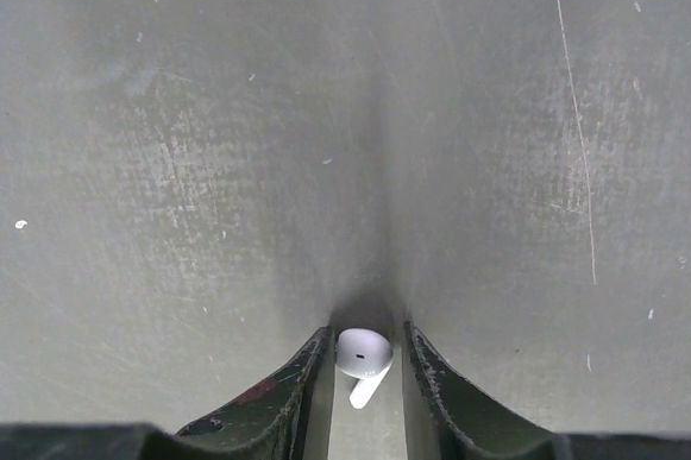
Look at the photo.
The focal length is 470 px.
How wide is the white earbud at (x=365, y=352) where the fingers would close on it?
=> around 16 millimeters
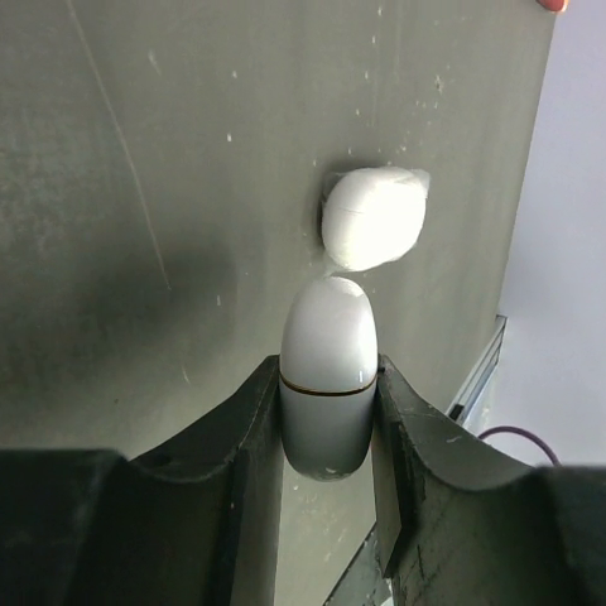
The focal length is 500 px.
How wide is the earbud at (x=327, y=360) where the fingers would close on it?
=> around 22 millimeters
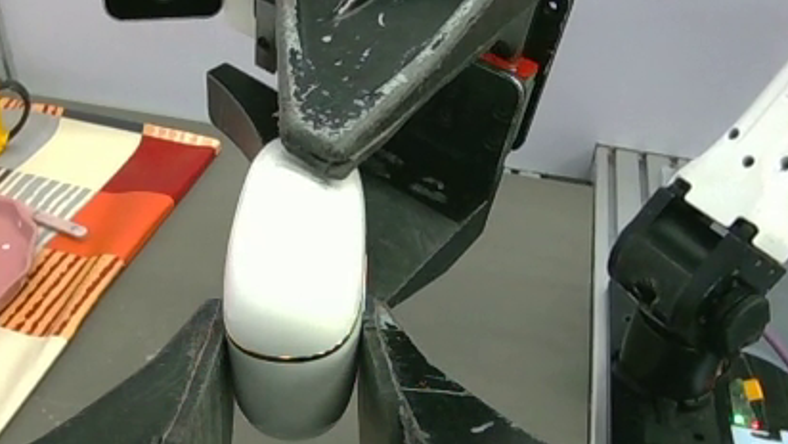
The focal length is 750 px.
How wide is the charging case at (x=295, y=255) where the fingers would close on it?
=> around 22 millimeters
